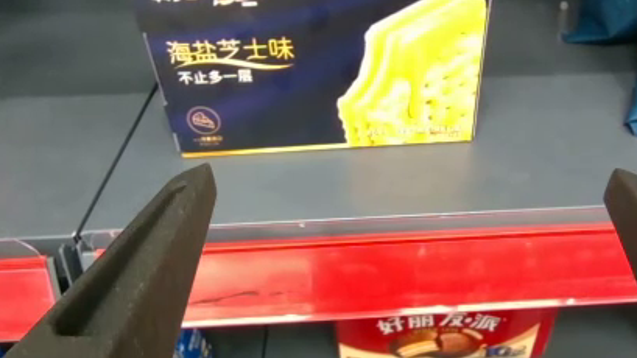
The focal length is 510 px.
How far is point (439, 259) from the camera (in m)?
0.24
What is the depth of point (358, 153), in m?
0.28
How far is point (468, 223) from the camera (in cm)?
24.2
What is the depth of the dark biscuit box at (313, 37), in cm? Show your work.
Real size: about 16.9 cm
Edges: (148, 46), (486, 28)
Apparent size = sqrt((486 - 148)^2 + (46 - 28)^2) = 338 px
Distance from the camera = focal length * real size / apparent size = 510 * 16.9 / 338 = 25.5 cm
